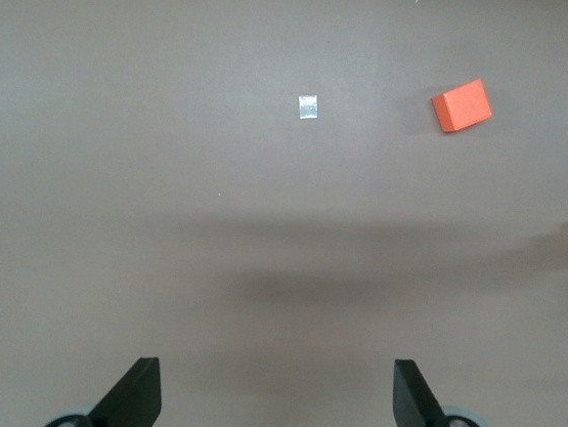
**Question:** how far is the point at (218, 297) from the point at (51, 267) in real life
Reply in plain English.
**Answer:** The distance from the point at (51, 267) to the point at (218, 297) is 24.6 cm.

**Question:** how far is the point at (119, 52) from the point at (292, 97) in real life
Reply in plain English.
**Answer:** The distance from the point at (292, 97) to the point at (119, 52) is 23.4 cm.

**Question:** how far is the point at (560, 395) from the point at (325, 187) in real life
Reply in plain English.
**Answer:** The distance from the point at (325, 187) to the point at (560, 395) is 48.2 cm.

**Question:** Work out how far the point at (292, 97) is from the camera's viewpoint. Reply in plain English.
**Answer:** Along the camera's viewing axis, the point at (292, 97) is 52.7 cm out.

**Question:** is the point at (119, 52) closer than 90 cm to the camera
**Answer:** yes

